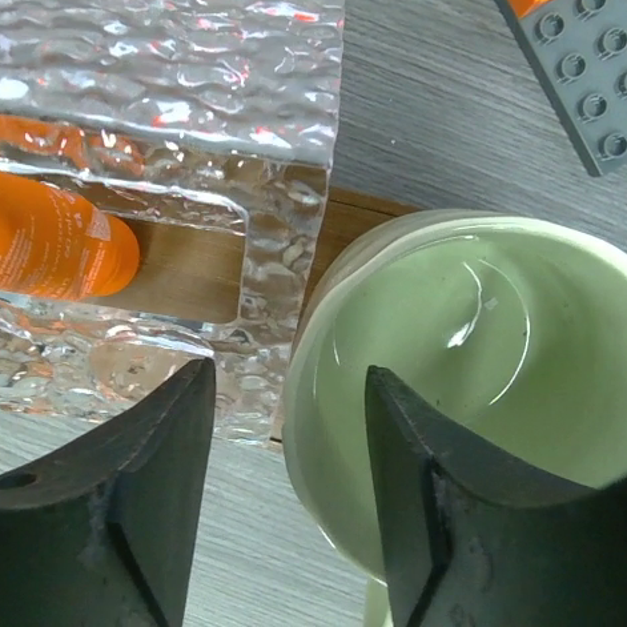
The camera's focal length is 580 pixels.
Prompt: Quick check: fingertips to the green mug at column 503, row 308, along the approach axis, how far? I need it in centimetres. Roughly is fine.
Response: 4 cm.

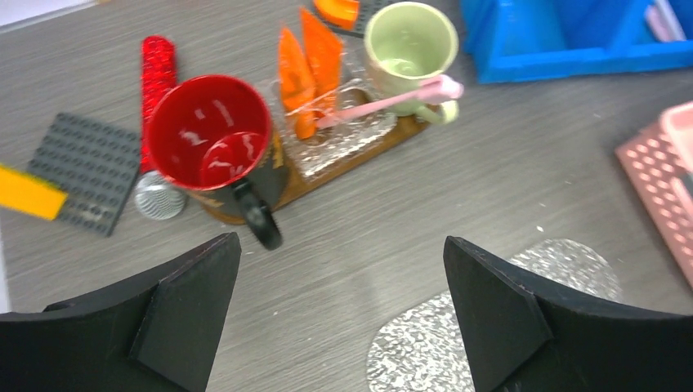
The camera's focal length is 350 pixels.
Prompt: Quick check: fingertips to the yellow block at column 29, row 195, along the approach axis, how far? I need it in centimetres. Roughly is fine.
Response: 15 cm.

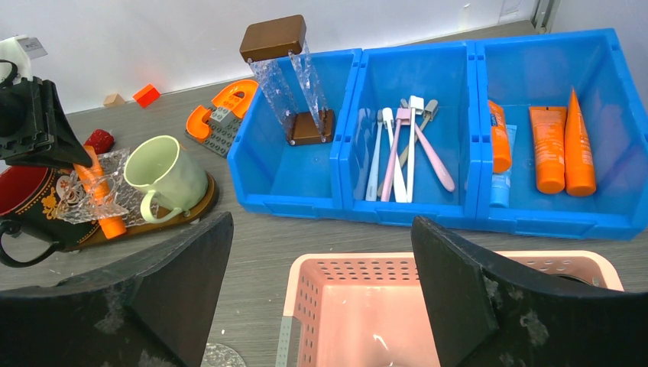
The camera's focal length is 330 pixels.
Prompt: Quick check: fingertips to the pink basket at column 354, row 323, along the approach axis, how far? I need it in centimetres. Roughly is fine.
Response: 4 cm.

